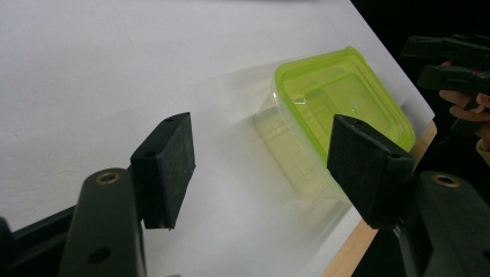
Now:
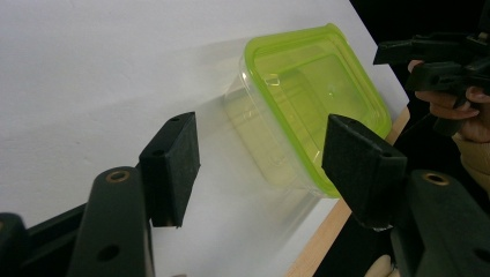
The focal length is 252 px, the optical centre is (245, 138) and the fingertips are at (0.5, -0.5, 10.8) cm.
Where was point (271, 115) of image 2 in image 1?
[300, 130]
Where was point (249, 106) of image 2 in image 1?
[278, 123]
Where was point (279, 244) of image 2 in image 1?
[308, 253]
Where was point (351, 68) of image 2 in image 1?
[371, 86]
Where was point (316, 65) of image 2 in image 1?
[337, 84]
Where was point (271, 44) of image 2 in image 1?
[297, 68]
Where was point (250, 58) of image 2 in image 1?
[279, 80]
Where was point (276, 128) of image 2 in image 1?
[306, 141]
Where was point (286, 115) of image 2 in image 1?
[313, 130]
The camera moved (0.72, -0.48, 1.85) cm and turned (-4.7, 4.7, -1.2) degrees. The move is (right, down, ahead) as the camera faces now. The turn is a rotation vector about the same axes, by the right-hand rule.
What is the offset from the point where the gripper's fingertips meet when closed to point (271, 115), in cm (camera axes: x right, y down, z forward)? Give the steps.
Same point in image 1: (300, 130)
Lens distortion: small
With the camera's turn undone = (300, 130) rotated by (4.7, -4.7, 1.2) degrees = (279, 110)
Parallax in x = 279 - 271 = 8 px, too small to triangulate
Depth ~ 13.9 cm
Right of the camera = (x - centre x) * depth / focal length = (271 - 245) * 13.9 / 252 = 1.4 cm
Down from the camera = (y - centre y) * depth / focal length = (115 - 138) * 13.9 / 252 = -1.3 cm
Offset = (right, down, depth) - fingertips = (1.4, -1.3, 13.9) - (0.5, -0.5, 10.8) = (0.9, -0.8, 3.1) cm
Would the fingertips close on that exact spot? no
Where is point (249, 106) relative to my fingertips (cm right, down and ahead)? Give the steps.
Same point in image 1: (278, 123)
Lens distortion: small
With the camera's turn undone = (278, 123) rotated by (4.7, -4.7, 1.2) degrees = (258, 103)
Parallax in x = 258 - 249 = 9 px, too small to triangulate
Depth ~ 18.9 cm
Right of the camera = (x - centre x) * depth / focal length = (249 - 245) * 18.9 / 252 = 0.3 cm
Down from the camera = (y - centre y) * depth / focal length = (106 - 138) * 18.9 / 252 = -2.4 cm
Offset = (right, down, depth) - fingertips = (0.3, -2.4, 18.9) - (0.5, -0.5, 10.8) = (-0.2, -1.9, 8.1) cm
Would the fingertips close on that exact spot? no
